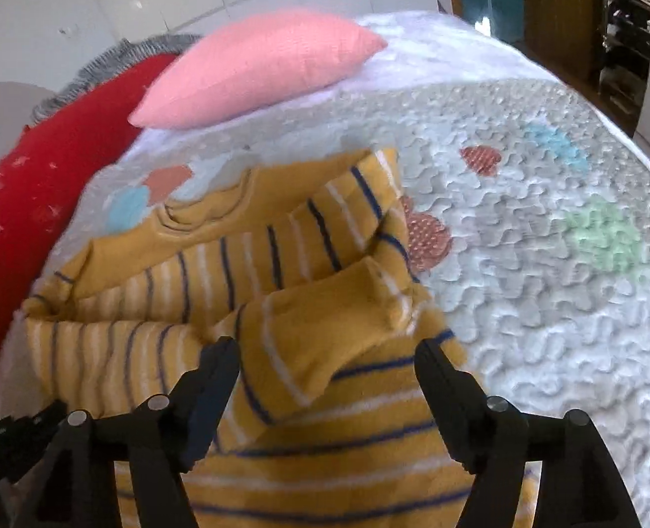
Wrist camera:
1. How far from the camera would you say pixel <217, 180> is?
roughly 343 mm
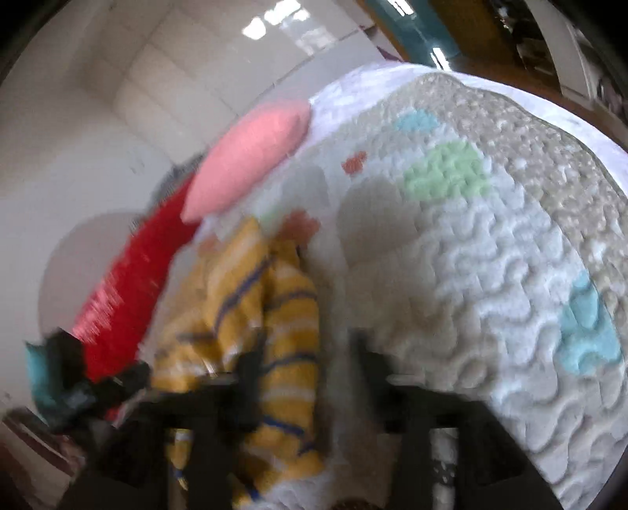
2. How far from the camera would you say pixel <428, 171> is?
roughly 186 mm
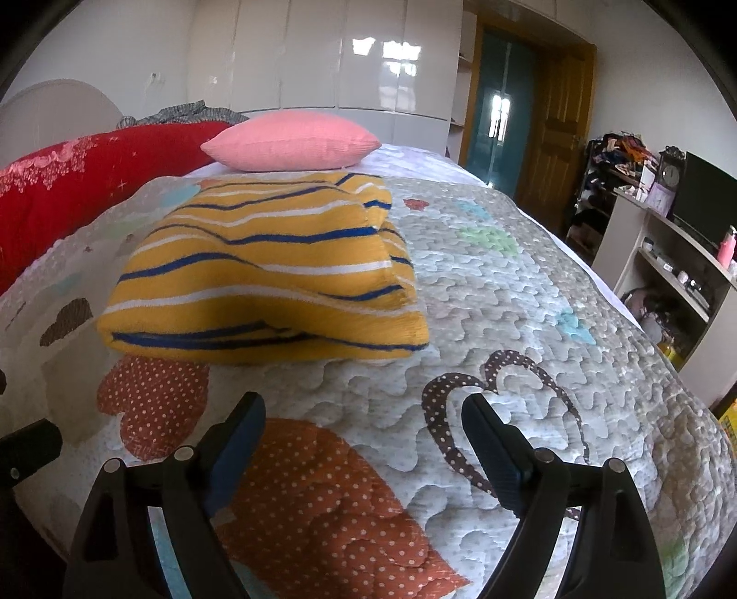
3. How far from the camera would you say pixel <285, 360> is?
roughly 158 mm
